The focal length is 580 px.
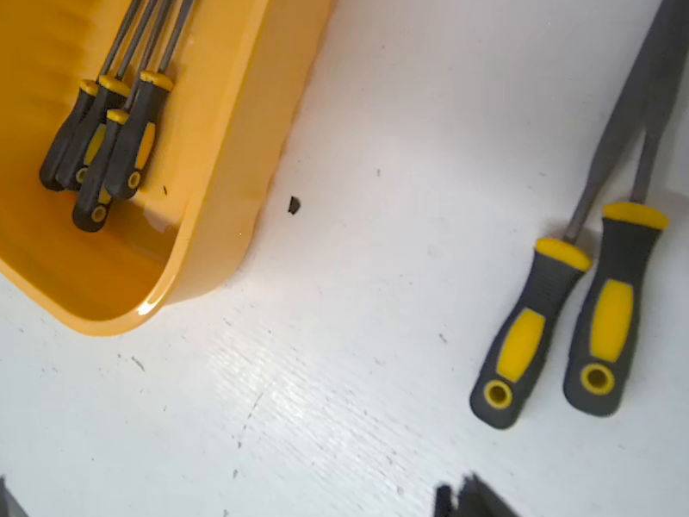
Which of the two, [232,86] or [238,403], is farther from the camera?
[238,403]

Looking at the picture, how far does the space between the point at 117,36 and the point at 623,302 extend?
0.243 metres

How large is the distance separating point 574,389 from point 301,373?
9.8 cm

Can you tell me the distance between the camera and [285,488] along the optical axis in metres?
0.256

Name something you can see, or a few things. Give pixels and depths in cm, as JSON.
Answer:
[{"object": "storage box", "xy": [275, 9], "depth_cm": 18.9}, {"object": "bench", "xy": [363, 473], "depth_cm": 24.3}]

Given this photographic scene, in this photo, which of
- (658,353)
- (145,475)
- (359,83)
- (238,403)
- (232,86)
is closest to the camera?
(232,86)

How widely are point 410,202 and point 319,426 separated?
92 mm

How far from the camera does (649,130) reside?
8.02 inches

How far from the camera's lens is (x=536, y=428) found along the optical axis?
220mm

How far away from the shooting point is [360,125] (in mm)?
238

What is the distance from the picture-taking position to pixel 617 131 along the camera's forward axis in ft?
0.679

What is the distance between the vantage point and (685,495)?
20.6 centimetres

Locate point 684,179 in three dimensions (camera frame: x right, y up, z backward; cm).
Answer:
(9.8, 2.4, -20.3)

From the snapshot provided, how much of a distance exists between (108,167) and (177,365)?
0.315 ft

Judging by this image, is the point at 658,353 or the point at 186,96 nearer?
the point at 658,353

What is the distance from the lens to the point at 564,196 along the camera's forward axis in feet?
0.705

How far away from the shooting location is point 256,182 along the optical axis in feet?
0.751

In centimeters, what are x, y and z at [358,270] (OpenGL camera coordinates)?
(0.3, -0.4, -24.1)
